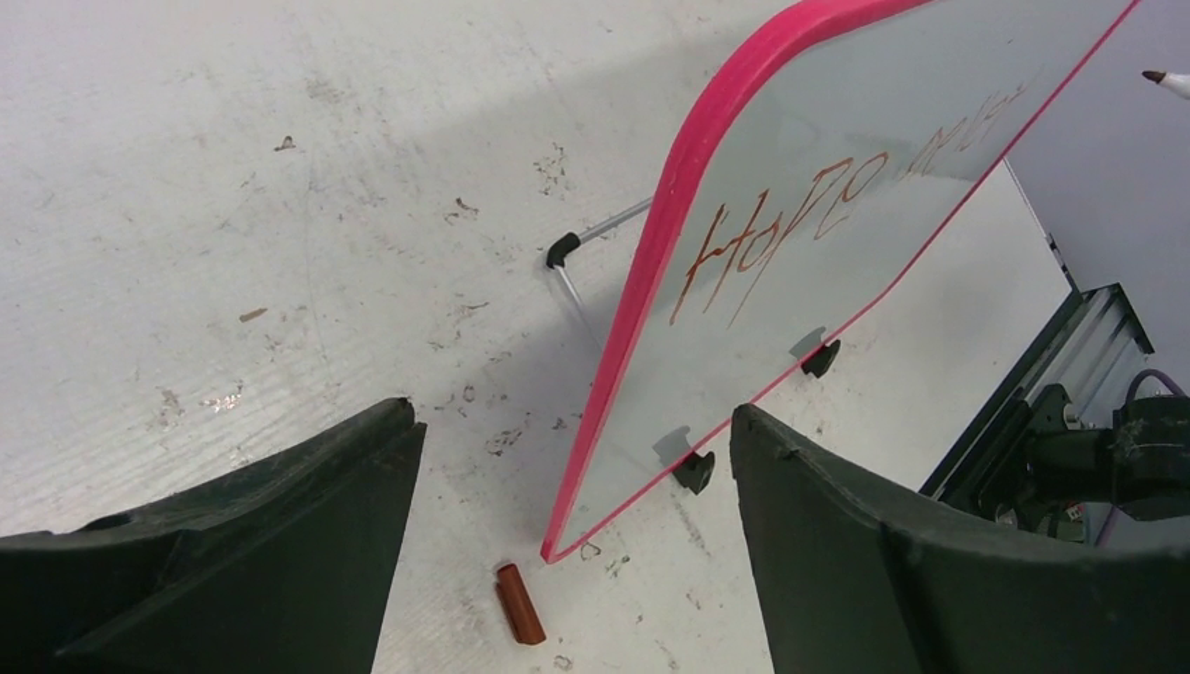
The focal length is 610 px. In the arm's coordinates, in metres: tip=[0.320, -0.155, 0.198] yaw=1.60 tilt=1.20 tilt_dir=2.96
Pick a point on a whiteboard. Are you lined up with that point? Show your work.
Whiteboard: at (869, 104)
Where the gripper would land if lowered vertically: (413, 461)
Offset right in the picture: about 0.054 m
Offset up in the picture: about 0.072 m
Picture right, in the arm's axes = (cos(yaw), sin(yaw)) = (cos(1.60), sin(1.60)) = (-0.029, 1.000)
Picture up, in the arm's axes = (-sin(yaw), cos(yaw)) = (-1.000, -0.029)
Move = offset right * picture right + offset up * picture up = 0.054 * (-0.029, 1.000) + 0.072 * (-1.000, -0.029) = (-0.074, 0.052) m
New position = tip + move = (0.320, -0.155) + (-0.074, 0.052) = (0.246, -0.103) m
Distance to move = sqrt((-0.074)^2 + 0.052^2) = 0.090 m
Lined up (within 0.02 m)? 0.090 >= 0.02, so no
